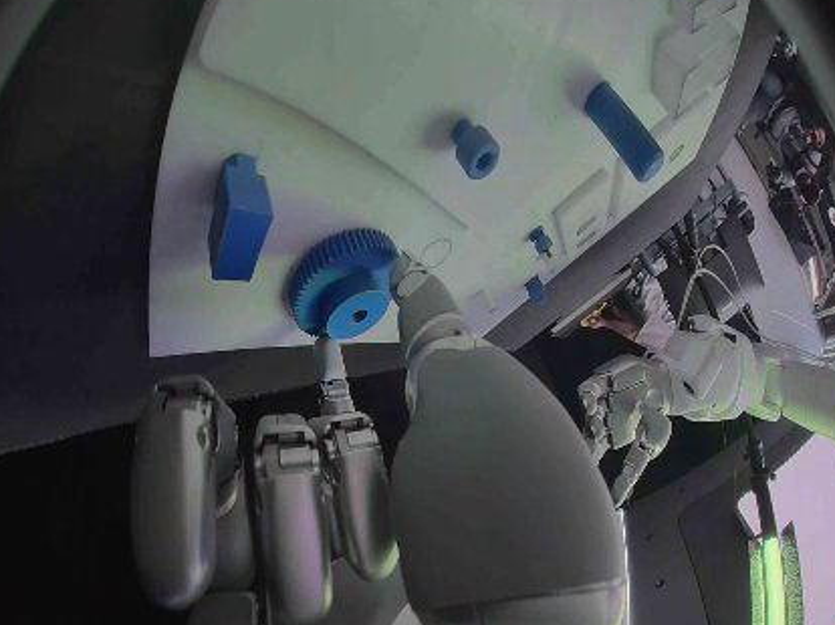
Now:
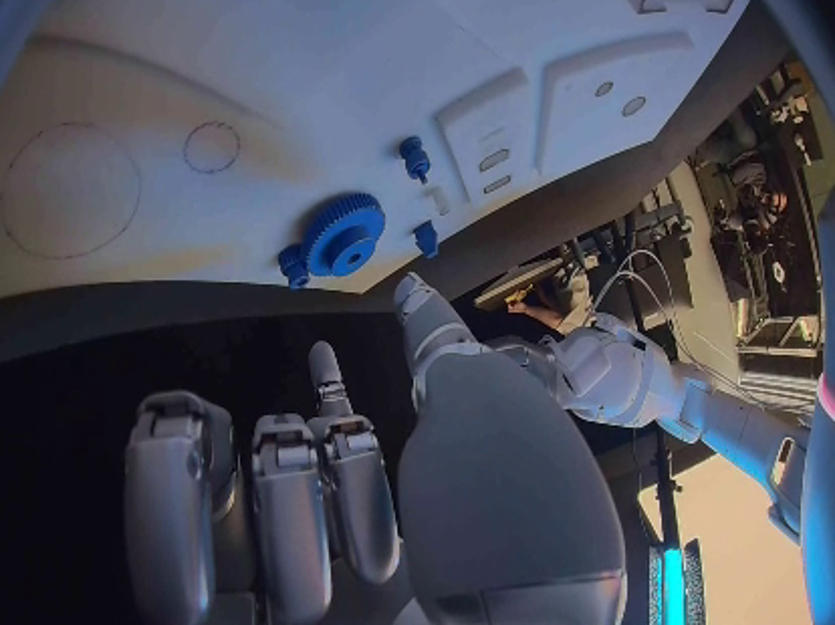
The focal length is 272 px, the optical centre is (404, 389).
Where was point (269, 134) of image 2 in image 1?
[464, 241]
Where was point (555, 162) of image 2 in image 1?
[625, 208]
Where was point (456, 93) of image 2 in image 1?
[566, 194]
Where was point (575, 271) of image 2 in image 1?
[646, 279]
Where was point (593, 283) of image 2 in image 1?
[667, 288]
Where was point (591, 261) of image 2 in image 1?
[660, 265]
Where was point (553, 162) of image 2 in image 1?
[624, 208]
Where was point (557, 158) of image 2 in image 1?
[626, 206]
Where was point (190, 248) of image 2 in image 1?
[388, 319]
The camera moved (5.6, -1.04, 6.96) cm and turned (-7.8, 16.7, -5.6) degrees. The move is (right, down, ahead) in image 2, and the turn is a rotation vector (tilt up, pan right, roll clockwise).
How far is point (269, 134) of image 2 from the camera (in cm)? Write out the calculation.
In image 1: (464, 241)
Lens distortion: too large to triangulate
Depth by eye ≈ 8.5 cm
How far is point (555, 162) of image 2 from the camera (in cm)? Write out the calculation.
In image 1: (625, 208)
Lens distortion: too large to triangulate
Depth by eye ≈ 18.5 cm
